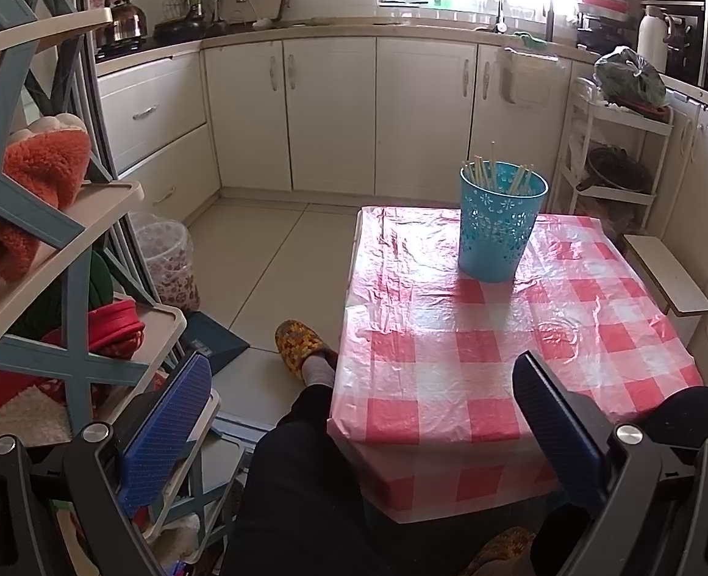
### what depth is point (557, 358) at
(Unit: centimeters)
44.0 centimeters

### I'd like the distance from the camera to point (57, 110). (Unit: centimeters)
26.3 centimeters

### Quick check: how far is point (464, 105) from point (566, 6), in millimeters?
987 millimeters

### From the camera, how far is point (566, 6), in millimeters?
1270 millimeters

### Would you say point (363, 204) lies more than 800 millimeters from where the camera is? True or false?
True

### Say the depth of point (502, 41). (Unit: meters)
1.046 meters

